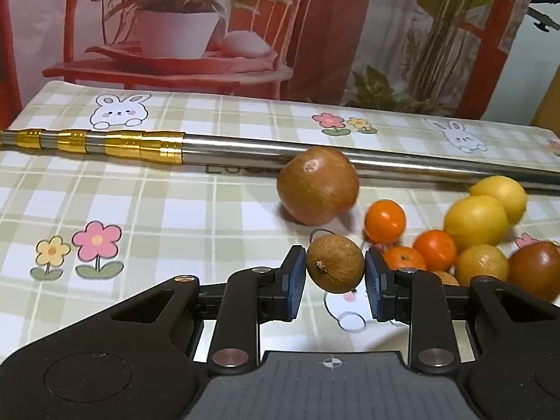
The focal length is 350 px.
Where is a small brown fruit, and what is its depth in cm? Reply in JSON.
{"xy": [335, 264], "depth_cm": 14.7}
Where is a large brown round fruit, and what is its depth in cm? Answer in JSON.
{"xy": [317, 184], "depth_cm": 26.1}
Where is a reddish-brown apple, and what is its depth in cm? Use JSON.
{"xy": [539, 270], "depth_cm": 24.3}
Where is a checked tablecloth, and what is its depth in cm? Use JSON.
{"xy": [129, 207], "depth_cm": 25.3}
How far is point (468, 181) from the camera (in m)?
0.380
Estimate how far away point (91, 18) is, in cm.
43.1
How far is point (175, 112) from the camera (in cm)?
37.4
